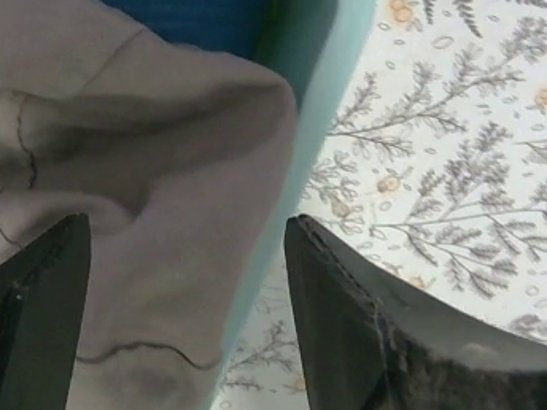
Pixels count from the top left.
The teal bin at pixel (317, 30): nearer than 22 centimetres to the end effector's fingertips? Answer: Yes.
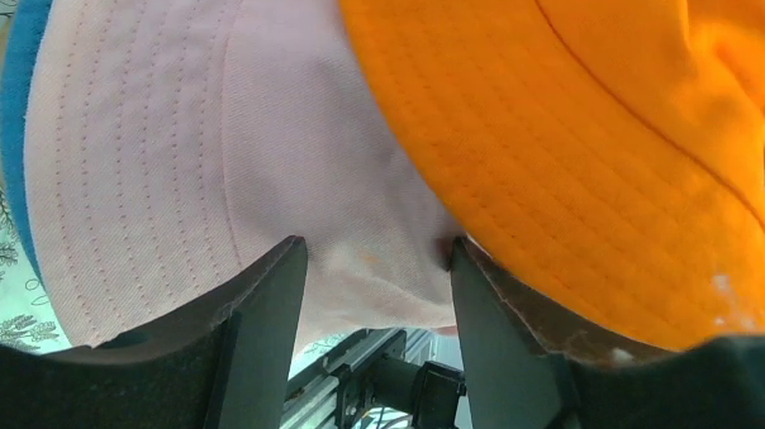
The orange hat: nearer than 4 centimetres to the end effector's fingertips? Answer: No.
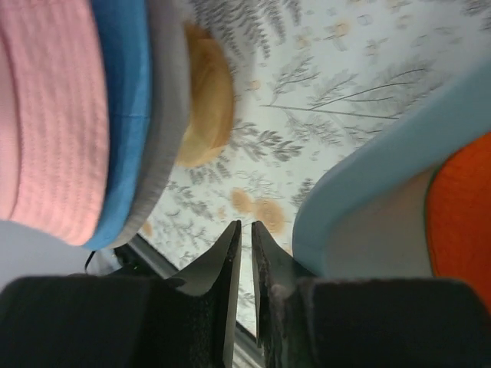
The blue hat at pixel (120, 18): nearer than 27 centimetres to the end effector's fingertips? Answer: Yes.
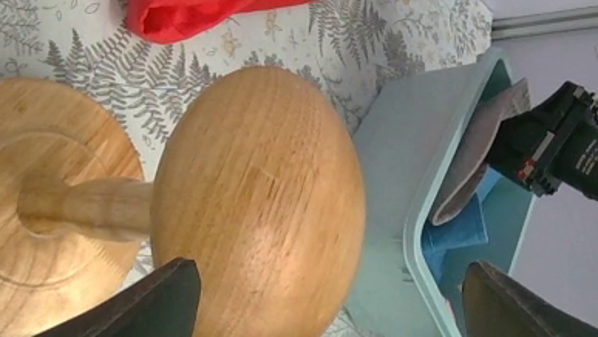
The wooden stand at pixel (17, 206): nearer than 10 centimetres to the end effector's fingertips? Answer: No.
